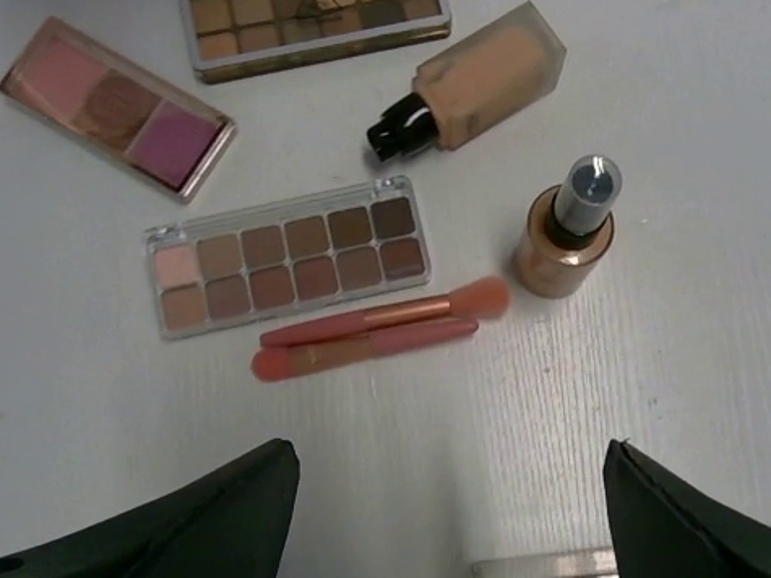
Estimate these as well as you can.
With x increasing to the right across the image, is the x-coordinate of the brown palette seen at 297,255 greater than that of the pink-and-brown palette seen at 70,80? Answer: yes
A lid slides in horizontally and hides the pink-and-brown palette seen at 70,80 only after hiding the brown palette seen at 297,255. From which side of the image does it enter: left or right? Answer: right
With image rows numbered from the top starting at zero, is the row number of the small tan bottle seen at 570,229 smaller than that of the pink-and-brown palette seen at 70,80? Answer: no
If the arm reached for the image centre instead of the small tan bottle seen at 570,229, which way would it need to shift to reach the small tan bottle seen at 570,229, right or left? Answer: right
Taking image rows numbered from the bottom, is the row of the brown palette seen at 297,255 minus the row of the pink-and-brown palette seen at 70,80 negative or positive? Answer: negative
